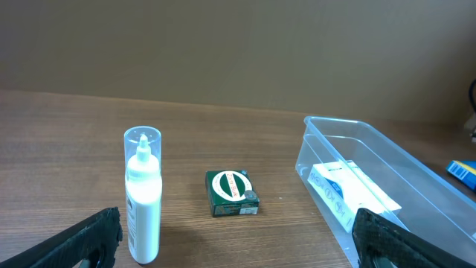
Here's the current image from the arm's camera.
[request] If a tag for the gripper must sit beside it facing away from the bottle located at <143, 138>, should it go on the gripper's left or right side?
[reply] right
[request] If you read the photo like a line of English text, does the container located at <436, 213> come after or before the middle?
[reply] after
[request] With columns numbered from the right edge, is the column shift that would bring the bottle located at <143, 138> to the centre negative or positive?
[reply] negative
